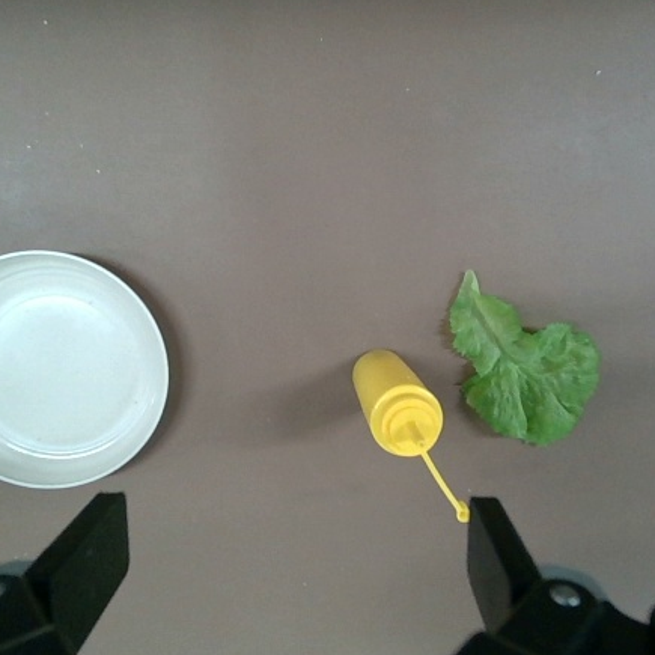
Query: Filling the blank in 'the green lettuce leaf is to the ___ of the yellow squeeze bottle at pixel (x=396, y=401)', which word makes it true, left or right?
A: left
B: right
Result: B: right
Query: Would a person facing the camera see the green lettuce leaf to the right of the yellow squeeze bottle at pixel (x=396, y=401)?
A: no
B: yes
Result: A: no
